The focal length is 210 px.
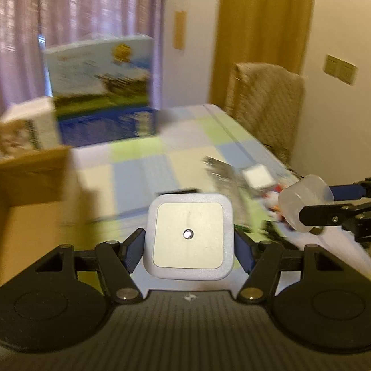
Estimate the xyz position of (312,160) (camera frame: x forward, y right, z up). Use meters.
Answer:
(0.941, 0.645, 0.123)

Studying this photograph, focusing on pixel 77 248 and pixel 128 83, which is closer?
pixel 77 248

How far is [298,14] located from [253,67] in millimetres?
397

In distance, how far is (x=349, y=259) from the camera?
326mm

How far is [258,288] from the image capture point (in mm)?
62

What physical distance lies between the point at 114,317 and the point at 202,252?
0.085 meters

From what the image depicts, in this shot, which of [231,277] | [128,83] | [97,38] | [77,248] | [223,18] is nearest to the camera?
[77,248]

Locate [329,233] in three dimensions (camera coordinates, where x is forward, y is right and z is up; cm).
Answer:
(38.1, 31.3, -10.6)

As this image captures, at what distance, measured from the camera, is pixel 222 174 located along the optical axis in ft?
1.389

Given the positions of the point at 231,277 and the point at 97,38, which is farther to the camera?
the point at 97,38

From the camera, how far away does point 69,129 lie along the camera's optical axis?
509 millimetres

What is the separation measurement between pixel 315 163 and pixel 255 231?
2.531 ft

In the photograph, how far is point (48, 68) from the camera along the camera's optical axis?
37.7 centimetres

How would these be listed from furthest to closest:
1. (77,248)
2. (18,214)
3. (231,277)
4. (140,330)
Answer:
(18,214)
(231,277)
(77,248)
(140,330)

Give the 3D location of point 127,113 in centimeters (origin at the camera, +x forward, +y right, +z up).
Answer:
(54.3, -15.8, 19.5)

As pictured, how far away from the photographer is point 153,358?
1.44 inches

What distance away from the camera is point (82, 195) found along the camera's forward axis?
1.247ft

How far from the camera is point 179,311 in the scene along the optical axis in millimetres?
54

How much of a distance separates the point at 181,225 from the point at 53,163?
33.2cm

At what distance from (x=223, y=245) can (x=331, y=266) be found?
0.069 metres

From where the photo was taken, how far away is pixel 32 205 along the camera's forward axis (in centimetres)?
38.7

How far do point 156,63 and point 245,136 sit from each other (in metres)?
1.066

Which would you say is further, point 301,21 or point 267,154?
point 301,21
